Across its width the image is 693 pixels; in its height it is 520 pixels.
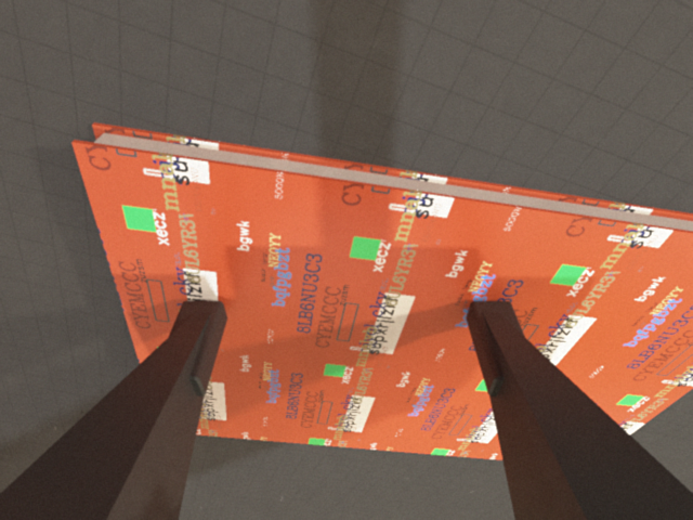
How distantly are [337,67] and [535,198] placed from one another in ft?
0.17

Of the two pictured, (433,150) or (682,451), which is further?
(682,451)

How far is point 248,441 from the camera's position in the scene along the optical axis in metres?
0.18

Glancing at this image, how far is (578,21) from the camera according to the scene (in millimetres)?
71

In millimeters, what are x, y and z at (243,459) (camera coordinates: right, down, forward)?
(-50, 96, 194)

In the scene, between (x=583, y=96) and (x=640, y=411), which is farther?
(x=640, y=411)

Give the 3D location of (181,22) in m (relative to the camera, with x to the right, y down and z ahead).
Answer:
(-0.029, -0.042, 0.072)

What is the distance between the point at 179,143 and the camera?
86mm

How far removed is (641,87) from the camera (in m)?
0.08

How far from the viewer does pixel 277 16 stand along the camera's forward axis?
0.07 meters

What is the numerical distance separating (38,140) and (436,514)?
26.4 centimetres

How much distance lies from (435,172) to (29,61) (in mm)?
83

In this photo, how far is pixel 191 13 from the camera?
0.233 ft

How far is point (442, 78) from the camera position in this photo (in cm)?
7.8

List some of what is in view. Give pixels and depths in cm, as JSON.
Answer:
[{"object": "book", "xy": [383, 288], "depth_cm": 10.3}]

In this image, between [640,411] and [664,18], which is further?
[640,411]

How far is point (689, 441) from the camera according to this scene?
17.6 centimetres
